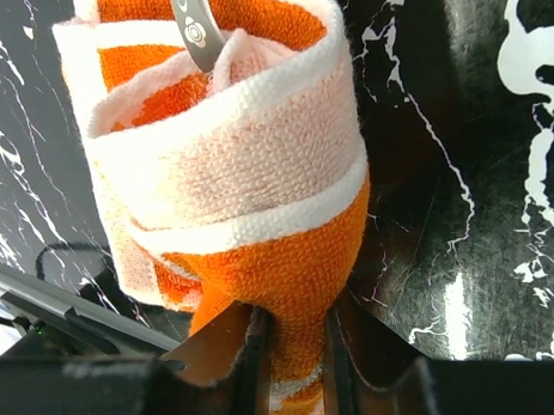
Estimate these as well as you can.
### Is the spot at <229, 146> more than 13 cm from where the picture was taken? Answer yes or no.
no

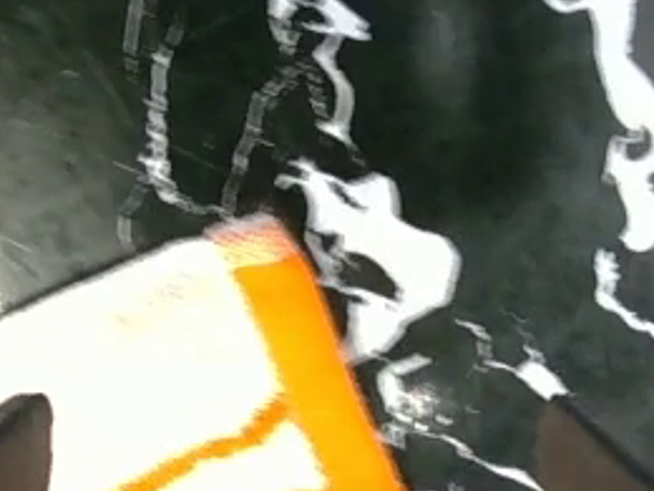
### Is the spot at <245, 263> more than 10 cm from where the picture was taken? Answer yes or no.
yes

